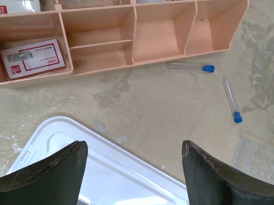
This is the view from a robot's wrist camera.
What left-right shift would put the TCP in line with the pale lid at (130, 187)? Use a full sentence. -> Relative to the jaws, the side-to-side position of the pale lid at (130, 187) is 1.5 cm to the left.
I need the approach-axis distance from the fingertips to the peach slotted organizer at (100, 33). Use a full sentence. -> The remaining forward travel before the fingers are even with the peach slotted organizer at (100, 33) is 20.2 cm.
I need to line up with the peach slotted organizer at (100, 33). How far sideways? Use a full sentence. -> Compared with the fingertips, the peach slotted organizer at (100, 33) sits off to the side by 5.5 cm to the left.
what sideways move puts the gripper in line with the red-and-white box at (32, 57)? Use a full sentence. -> The horizontal offset in the image from the tool tip to the red-and-white box at (32, 57) is 13.6 cm to the left.
